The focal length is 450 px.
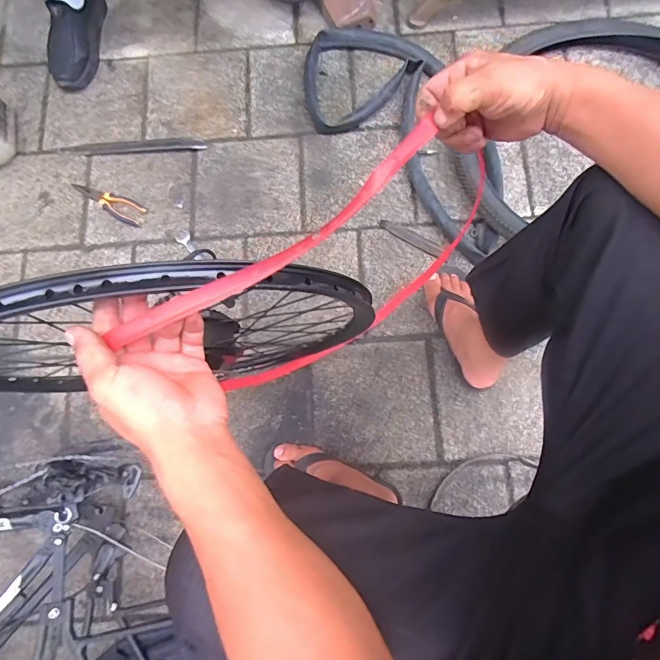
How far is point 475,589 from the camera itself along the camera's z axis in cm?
37.6

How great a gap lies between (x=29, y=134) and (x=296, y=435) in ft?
3.066

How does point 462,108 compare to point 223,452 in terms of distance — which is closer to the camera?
point 223,452

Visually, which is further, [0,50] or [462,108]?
[0,50]

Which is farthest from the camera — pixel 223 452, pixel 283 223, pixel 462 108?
pixel 283 223

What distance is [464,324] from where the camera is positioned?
0.805m

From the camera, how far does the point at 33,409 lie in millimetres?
912

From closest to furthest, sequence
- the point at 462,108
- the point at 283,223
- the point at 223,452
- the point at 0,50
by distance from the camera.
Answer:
the point at 223,452 < the point at 462,108 < the point at 283,223 < the point at 0,50

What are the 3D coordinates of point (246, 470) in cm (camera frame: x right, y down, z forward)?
(-6.6, 11.1, 35.1)

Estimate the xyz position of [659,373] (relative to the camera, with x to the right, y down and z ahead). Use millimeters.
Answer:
(312, 41, 422)

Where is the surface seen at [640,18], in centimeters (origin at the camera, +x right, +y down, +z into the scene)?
(71.6, -71.9, 102.8)

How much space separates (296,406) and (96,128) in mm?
791

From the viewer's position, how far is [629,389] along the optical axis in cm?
43.6

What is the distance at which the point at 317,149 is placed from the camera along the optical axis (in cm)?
100.3

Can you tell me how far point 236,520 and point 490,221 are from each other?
2.561 feet

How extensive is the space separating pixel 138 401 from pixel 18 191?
95.7cm

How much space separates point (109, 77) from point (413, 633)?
124.6 cm

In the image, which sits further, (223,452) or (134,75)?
(134,75)

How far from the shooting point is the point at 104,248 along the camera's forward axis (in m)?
0.970

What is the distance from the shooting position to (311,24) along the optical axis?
3.401ft

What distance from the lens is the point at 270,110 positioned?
3.377ft

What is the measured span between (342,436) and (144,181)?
71.6cm

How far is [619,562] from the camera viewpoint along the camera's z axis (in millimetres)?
302
